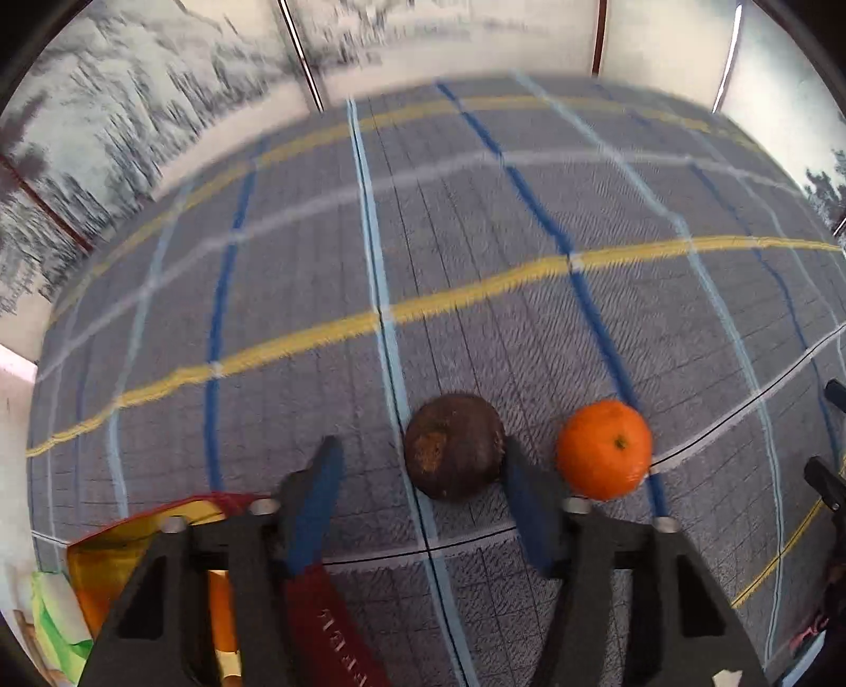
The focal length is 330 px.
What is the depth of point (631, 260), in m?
0.16
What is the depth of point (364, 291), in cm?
16.8
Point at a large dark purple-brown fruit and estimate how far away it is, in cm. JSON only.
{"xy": [456, 435], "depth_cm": 9.7}
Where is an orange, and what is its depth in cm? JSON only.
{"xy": [603, 458], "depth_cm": 9.7}
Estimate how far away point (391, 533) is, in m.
0.12
